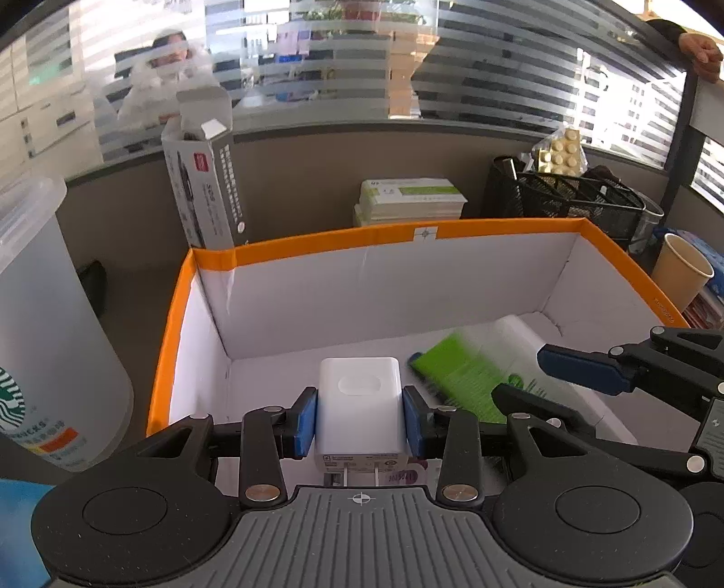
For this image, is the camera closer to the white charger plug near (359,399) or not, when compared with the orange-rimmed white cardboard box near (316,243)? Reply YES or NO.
YES
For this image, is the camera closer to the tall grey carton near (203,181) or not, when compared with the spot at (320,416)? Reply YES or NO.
NO
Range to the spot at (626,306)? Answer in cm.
19.3 centimeters
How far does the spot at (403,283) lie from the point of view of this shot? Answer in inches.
8.9 inches
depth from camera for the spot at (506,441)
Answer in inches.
3.4 inches
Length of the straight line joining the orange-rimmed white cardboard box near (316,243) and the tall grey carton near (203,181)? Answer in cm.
13.0 centimeters
